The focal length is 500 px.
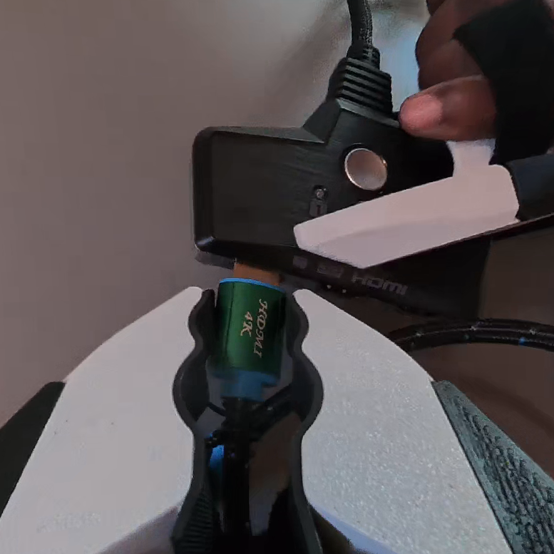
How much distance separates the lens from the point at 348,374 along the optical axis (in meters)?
0.094

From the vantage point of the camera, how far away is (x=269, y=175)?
0.147 metres

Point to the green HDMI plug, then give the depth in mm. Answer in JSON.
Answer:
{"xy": [245, 333], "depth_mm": 130}

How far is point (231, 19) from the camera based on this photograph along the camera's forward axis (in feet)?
0.824

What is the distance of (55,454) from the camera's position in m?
0.075

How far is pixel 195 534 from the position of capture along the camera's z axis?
67mm

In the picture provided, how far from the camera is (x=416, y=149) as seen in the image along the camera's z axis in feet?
0.538

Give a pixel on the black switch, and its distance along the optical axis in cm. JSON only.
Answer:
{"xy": [269, 186], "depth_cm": 14.6}
